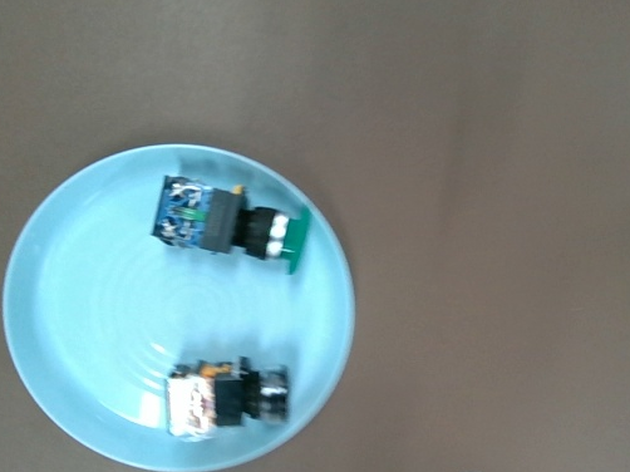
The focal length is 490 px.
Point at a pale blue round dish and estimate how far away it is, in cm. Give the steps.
Location: (107, 305)
Edge pixels: (4, 300), (354, 316)
Span in pixels = √((354 - 4)² + (316 - 300)²) = 350 px
True span ≈ 18.8 cm
Depth = focal length · true span / span in pixels = 490 · 18.8 / 350 = 26.3 cm
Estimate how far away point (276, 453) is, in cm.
31.1
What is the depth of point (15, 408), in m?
0.276
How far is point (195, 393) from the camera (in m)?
0.270
